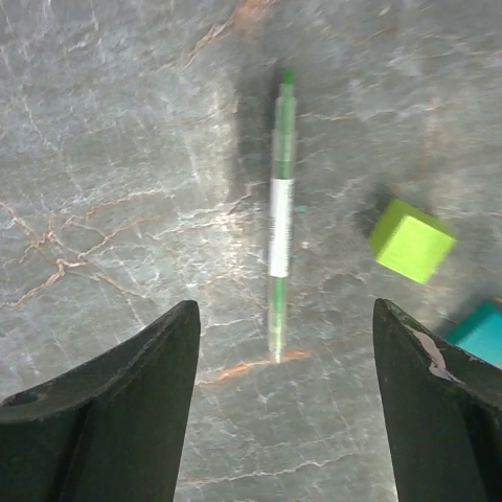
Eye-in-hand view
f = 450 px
Tell me: right or left, which direction moves the gripper away from the teal block at (484, 335)? Answer: Left
The teal block at (484, 335) stays where it is. Does the pale green pen at (284, 107) need to move up or down in the image to get there? Answer: Down
To end up at the pale green pen at (284, 107), should the teal block at (484, 335) be nudged left or right? Answer: Left
